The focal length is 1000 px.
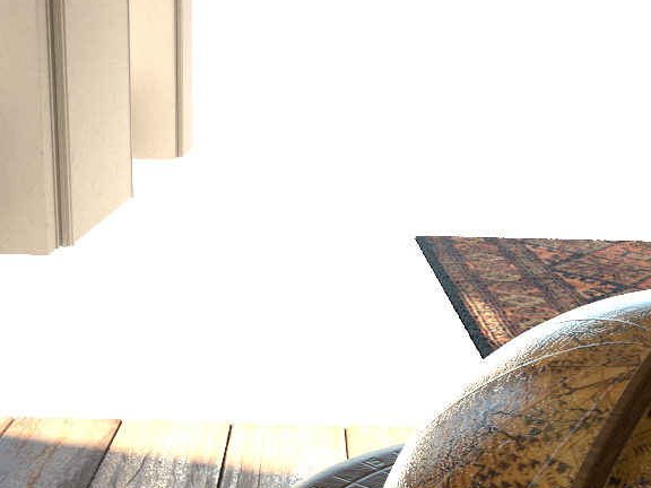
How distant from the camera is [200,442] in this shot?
4.32 m

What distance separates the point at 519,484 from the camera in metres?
1.04

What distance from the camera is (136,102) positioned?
624 inches

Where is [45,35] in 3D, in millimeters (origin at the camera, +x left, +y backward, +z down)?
(2252, -8198, -1668)

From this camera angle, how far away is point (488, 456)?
3.58 feet

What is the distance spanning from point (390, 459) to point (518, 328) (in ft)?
15.6

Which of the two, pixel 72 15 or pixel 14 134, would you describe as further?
pixel 72 15

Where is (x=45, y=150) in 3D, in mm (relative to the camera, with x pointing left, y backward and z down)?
(2277, -8204, -754)

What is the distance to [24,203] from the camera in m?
8.20

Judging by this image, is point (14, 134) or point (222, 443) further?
point (14, 134)

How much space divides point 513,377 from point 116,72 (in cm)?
1009

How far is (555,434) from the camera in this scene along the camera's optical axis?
3.45 ft

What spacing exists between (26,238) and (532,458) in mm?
7691

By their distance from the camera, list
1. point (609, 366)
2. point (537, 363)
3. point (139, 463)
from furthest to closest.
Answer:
point (139, 463), point (537, 363), point (609, 366)

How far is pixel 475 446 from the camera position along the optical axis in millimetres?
1117

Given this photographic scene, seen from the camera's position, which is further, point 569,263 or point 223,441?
point 569,263

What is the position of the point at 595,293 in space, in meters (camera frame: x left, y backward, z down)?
(-1.97, -7.37, 0.36)

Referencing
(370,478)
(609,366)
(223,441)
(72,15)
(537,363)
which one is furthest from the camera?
(72,15)

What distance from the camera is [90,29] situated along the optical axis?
9.48 metres

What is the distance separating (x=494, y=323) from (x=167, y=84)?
34.4 feet

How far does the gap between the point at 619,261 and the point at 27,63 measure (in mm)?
5126

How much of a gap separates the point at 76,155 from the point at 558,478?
8.32 metres

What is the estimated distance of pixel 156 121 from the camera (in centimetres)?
1592
